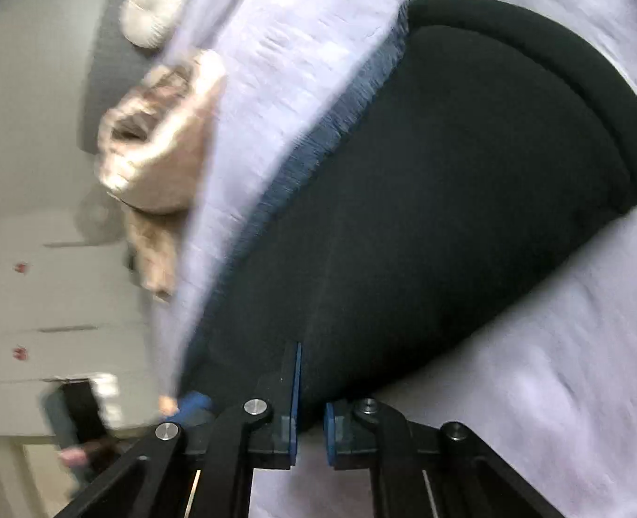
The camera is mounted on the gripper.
Okay, pixel [239, 74] versus pixel [193, 260]: which one's closer to the camera?
Answer:
pixel [239, 74]
Depth reading at pixel [257, 150]? (Unit: centimeters) Just the number.
Answer:
23.1
From where this photo was taken, how far away is pixel [480, 427]? (Unit: centimeters) Just the number.
Answer:
9.7
what is distance between pixel [193, 260] and pixel [308, 99]
(Unit: centimeters) Just the number.
Answer:
30.5
